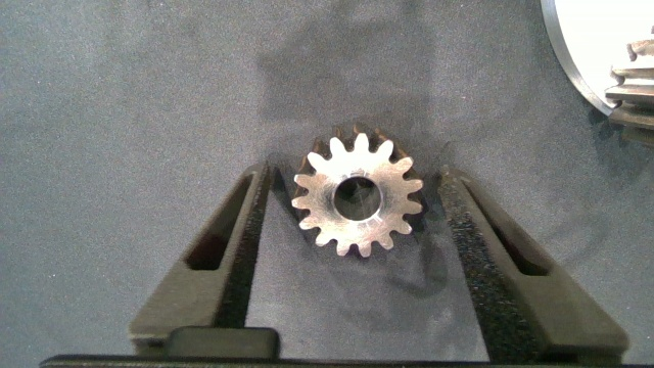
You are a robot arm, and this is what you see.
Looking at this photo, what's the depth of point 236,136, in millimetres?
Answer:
130 mm, roughly.
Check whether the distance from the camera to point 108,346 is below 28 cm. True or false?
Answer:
True.
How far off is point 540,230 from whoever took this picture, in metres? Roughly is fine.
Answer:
0.14 m.
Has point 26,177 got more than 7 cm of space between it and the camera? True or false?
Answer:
True.
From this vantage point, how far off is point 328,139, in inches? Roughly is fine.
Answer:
Its depth is about 5 in.
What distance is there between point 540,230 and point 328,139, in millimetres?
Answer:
98 mm or so.
